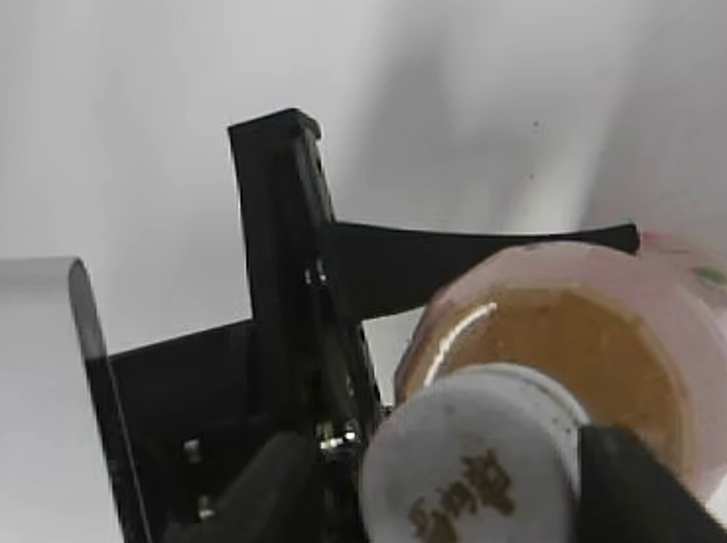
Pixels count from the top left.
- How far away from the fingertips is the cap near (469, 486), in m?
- 0.004 metres.
